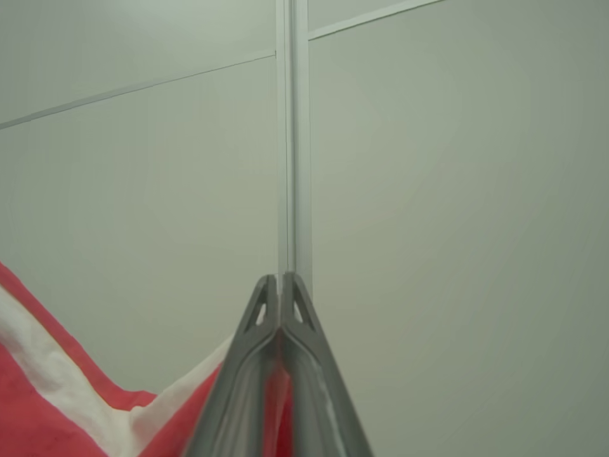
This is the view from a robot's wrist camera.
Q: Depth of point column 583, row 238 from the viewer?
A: That's 46 cm.
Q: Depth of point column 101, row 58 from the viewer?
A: That's 79 cm.
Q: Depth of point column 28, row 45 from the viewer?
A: That's 88 cm.
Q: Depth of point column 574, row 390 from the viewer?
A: That's 42 cm.
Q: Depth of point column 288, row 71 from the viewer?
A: That's 64 cm.
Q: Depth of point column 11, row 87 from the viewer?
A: That's 86 cm.
